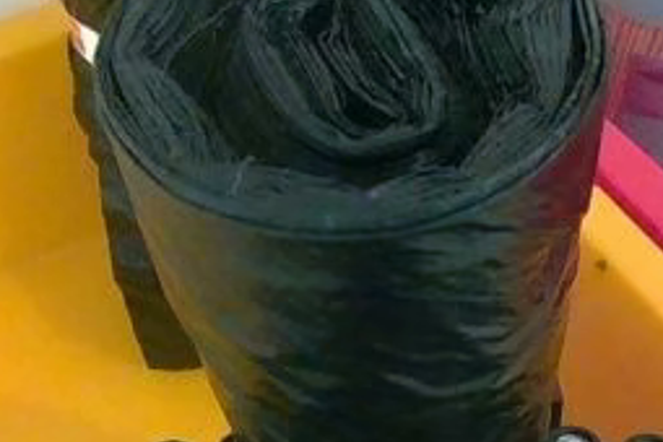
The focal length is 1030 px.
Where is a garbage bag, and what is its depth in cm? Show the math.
Location: (352, 76)
Edges: (128, 189), (574, 265)
Apparent span = √((574 − 128)² + (265 − 189)²) = 452 px
Physical span ≈ 4.3 cm
Depth = focal length × physical span ÷ apparent span = 1030 × 4.3 ÷ 452 = 9.8 cm
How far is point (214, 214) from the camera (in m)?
0.084
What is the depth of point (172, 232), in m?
0.090
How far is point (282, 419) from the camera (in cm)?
11.0
